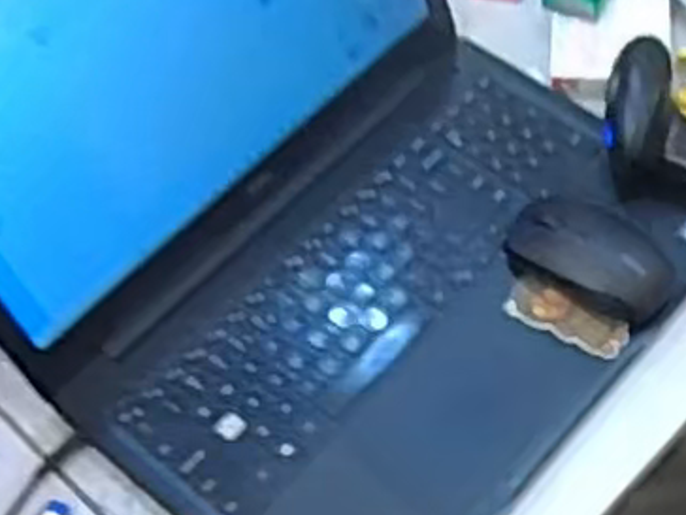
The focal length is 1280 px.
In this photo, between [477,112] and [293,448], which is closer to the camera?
[293,448]

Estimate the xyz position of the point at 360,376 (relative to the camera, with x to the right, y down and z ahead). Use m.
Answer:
(0.011, 0.071, 0.769)

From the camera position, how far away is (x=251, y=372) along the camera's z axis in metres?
0.780

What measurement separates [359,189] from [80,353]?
0.653ft

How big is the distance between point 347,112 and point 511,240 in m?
0.162

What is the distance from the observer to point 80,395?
0.788m

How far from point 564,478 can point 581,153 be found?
0.724 ft

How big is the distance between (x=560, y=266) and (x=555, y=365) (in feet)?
0.196

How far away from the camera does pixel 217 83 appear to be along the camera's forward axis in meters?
0.791

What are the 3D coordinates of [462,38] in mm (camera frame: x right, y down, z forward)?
(85, -155, 901)

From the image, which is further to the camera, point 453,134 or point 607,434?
point 453,134

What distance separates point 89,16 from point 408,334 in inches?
10.15

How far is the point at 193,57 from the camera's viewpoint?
2.535 feet

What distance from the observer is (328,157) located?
0.860 metres

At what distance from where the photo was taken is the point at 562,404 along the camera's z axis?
2.452 ft

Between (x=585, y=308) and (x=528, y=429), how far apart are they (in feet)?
0.269

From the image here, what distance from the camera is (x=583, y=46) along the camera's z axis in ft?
2.909

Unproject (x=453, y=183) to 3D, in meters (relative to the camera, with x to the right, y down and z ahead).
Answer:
(0.072, -0.048, 0.834)

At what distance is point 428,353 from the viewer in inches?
30.38

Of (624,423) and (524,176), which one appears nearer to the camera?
(624,423)

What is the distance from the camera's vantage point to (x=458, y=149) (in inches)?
33.45
